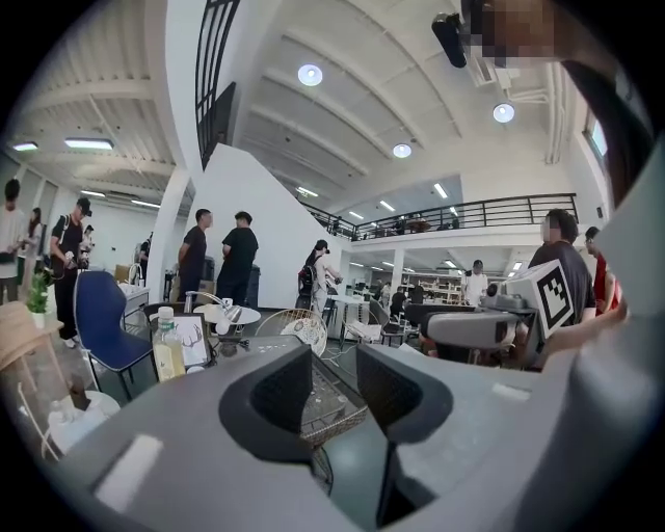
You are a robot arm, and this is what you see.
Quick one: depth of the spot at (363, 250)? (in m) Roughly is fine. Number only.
6.16
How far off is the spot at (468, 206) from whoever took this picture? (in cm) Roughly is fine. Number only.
347
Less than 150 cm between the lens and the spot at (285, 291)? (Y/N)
N
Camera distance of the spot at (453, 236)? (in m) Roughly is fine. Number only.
3.46
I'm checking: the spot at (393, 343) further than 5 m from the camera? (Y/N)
N
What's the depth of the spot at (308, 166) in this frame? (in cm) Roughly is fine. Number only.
634
